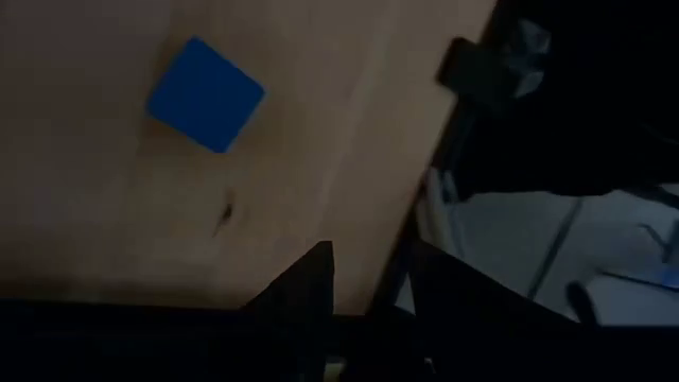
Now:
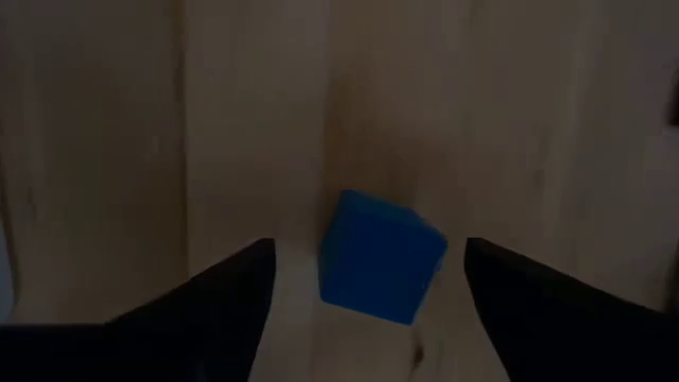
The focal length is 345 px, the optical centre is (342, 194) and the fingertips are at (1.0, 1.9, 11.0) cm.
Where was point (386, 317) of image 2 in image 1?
[204, 142]
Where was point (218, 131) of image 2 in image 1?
out of view
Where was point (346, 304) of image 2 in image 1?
[170, 119]
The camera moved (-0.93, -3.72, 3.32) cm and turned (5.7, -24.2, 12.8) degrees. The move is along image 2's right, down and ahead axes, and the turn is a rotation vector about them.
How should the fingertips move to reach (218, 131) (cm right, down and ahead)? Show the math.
In image 1: out of view, so can't triangulate
Depth by eye ≈ 12.3 cm
Right of the camera = (x − centre x) × depth ÷ focal length = (218 − 342) × 12.3 ÷ 345 = -4.4 cm
Down from the camera = (y − centre y) × depth ÷ focal length = (131 − 194) × 12.3 ÷ 345 = -2.2 cm
From the fingertips = (right, down, depth) − fingertips = (-4.4, -2.2, 12.3) − (1.0, 1.9, 11.0) = (-5.4, -4.1, 1.3) cm
Would closing now pinch that exact spot? no
